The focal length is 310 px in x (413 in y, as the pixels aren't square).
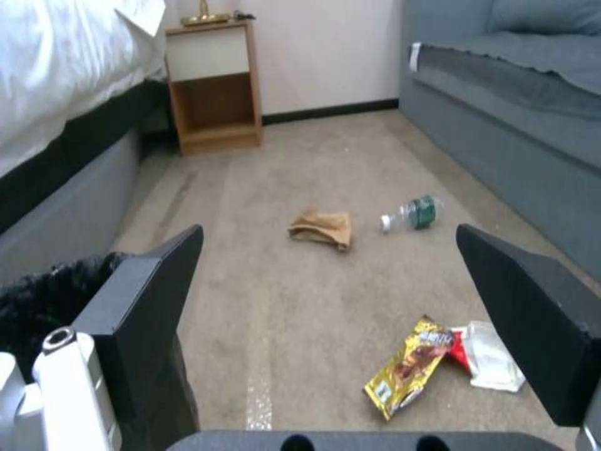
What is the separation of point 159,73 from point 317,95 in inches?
33.45

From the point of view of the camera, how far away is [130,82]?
1.116 m

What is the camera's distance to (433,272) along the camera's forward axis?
28.83 inches

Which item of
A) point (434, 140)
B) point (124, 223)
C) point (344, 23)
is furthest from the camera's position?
point (344, 23)

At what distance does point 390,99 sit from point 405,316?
57.26 inches

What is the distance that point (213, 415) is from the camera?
0.513m

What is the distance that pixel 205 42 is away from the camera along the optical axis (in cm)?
137.0

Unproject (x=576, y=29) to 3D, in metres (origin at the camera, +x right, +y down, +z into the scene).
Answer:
(0.968, -0.529, 1.083)

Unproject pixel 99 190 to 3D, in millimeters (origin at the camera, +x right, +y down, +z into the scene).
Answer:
(-616, -87, 922)

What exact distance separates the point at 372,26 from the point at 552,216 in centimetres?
128.5

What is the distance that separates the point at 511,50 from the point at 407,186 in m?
0.446

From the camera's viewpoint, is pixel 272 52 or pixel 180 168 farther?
pixel 272 52

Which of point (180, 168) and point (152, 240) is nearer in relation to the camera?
point (152, 240)

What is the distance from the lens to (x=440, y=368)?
537 mm

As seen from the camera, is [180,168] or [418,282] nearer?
[418,282]

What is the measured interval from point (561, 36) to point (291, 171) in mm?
1050

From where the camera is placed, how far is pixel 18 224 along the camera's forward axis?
66.0cm

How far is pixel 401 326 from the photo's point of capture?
614 millimetres

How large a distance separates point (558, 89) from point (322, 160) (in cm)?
81.5

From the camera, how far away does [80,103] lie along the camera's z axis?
2.689 ft

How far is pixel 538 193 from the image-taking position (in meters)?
0.775

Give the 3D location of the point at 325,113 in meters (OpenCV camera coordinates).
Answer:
(0.137, -0.519, 1.855)

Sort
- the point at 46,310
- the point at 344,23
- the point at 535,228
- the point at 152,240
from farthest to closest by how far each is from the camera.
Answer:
the point at 344,23
the point at 152,240
the point at 535,228
the point at 46,310
